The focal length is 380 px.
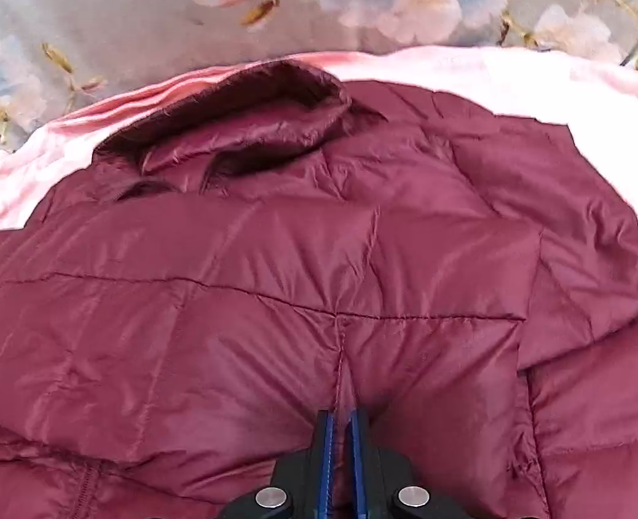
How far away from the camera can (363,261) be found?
13.6 cm

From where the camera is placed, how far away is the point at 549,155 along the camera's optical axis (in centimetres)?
16.5

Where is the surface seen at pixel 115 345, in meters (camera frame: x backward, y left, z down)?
(-0.132, 0.081, 0.030)

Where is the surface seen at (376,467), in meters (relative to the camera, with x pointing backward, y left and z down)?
(-0.079, -0.013, 0.049)

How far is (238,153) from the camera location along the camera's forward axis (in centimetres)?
25.2

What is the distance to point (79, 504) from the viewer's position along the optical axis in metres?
0.103

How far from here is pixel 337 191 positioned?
0.197 m

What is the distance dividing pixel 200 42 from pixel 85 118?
0.686ft

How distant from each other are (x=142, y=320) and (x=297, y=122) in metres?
0.180

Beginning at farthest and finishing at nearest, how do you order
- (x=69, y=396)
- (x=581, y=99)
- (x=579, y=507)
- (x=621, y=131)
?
(x=581, y=99) > (x=621, y=131) > (x=69, y=396) > (x=579, y=507)

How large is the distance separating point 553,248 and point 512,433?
81 millimetres

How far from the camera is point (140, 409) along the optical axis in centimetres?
11.4

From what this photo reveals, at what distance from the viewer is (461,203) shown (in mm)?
164

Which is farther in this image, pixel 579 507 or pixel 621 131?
pixel 621 131

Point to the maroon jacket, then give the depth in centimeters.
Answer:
(246, 297), 13.3 centimeters

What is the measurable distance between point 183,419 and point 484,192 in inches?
6.24

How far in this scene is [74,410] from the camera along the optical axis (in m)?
0.119

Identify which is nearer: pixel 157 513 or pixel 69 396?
pixel 157 513
